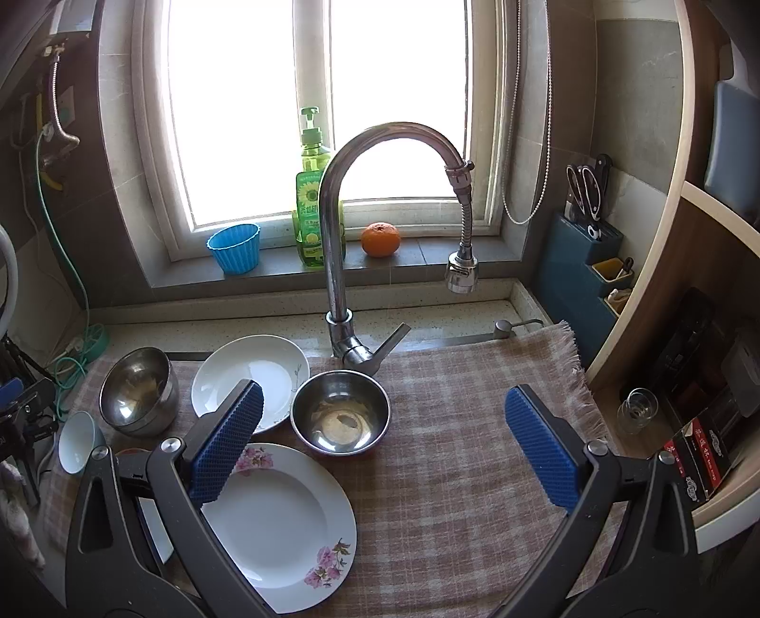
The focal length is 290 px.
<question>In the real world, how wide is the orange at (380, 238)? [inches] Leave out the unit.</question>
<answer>2.9</answer>
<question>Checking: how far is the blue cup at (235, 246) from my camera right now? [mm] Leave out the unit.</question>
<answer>477</answer>
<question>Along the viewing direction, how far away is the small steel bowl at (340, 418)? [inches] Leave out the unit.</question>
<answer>13.2</answer>
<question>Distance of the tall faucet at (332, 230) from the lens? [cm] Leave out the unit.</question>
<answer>31.3</answer>
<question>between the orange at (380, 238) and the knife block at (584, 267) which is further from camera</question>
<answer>orange</answer>
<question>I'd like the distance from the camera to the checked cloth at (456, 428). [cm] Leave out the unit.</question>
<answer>33.7</answer>
